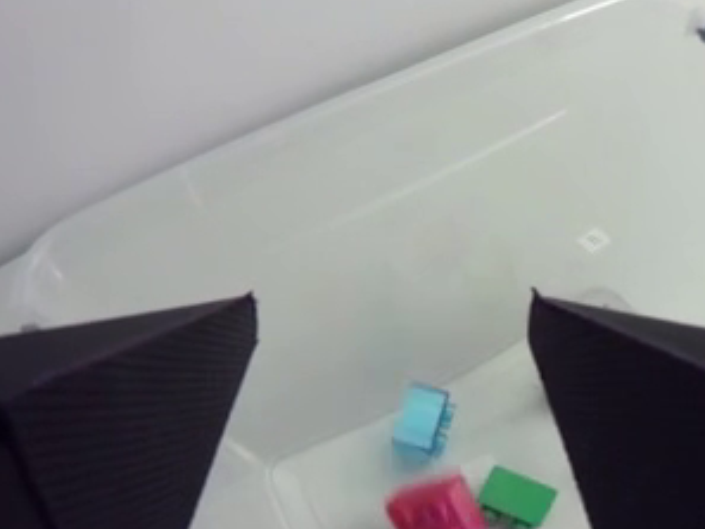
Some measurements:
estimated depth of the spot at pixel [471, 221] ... 222 mm.
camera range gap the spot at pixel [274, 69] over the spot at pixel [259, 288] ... 253 mm.
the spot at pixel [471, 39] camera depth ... 524 mm.
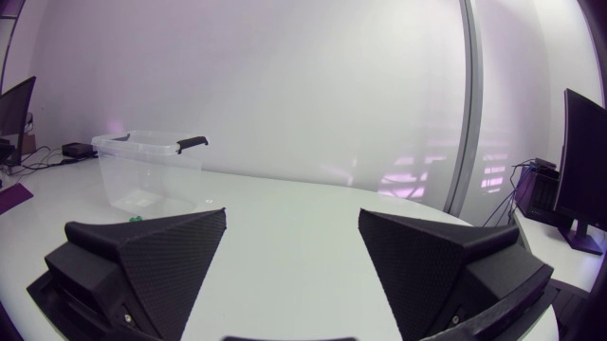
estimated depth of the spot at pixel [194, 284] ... 68 mm.
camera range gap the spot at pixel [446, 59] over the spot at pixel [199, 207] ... 187 mm.
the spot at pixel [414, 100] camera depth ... 740 mm.
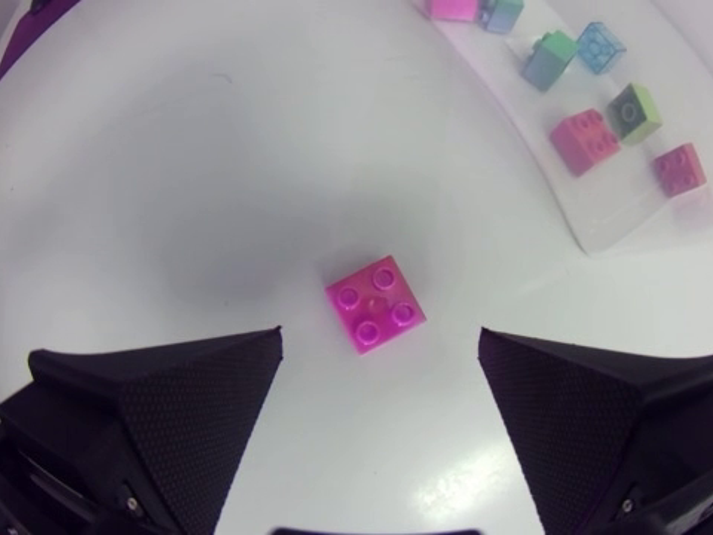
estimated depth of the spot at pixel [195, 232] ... 162 mm.
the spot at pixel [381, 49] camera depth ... 181 mm.
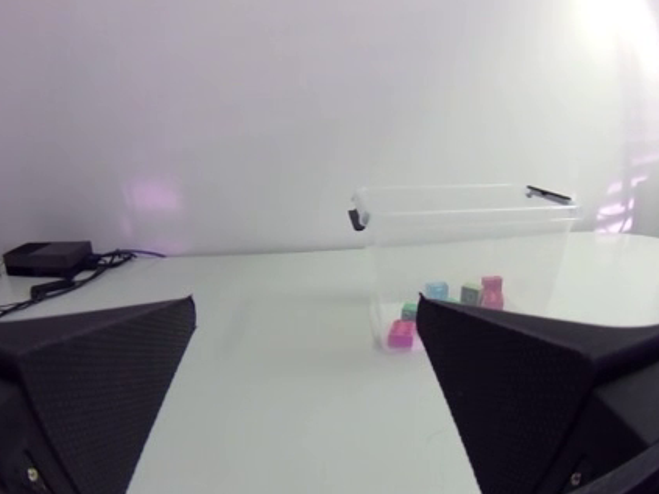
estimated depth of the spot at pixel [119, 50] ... 628 mm.
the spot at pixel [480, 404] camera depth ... 72 mm.
